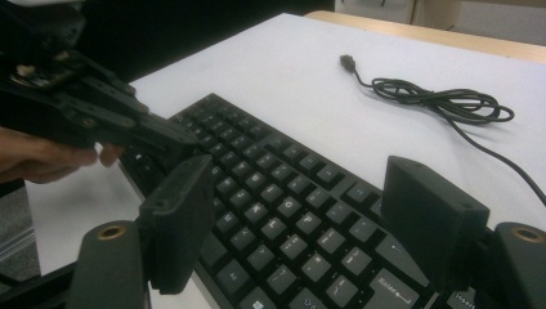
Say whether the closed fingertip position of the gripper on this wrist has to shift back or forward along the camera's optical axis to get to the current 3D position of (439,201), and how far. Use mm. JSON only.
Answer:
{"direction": "back", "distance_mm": 43}

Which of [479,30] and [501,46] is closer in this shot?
[501,46]

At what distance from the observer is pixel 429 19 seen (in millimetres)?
1676

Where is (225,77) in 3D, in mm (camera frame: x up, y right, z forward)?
(110, -67, 403)

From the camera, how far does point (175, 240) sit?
0.223 feet

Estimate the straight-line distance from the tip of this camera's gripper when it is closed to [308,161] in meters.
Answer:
0.112

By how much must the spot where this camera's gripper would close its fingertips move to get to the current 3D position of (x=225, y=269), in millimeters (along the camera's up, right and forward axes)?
(-65, -38, 60)

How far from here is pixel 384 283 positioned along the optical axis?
0.494 ft

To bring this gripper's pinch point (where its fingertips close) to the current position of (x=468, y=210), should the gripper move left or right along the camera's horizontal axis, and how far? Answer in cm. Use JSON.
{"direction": "right", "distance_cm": 3.6}

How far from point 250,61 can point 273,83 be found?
8.4cm

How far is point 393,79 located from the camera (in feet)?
1.023

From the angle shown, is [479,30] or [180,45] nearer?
[180,45]

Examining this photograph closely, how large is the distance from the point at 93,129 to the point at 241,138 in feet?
0.393

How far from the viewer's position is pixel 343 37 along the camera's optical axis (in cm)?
44.3

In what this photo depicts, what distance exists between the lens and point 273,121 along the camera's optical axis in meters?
0.309

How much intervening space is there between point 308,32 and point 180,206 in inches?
18.61

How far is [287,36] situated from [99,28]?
291mm

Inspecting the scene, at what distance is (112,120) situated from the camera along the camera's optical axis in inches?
7.17

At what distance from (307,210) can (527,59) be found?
1.177 ft

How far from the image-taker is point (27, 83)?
0.164m

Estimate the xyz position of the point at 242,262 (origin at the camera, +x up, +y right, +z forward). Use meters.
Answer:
(-0.068, -0.019, 0.177)

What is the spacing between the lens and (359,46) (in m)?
0.411

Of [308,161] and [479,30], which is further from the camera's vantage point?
[479,30]

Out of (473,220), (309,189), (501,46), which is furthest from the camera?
(501,46)

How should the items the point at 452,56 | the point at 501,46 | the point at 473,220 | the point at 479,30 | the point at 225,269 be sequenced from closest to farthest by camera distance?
the point at 473,220
the point at 225,269
the point at 452,56
the point at 501,46
the point at 479,30

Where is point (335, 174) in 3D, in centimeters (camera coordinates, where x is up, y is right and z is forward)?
(-1.5, 4.7, 20.9)

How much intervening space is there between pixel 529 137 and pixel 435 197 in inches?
9.61
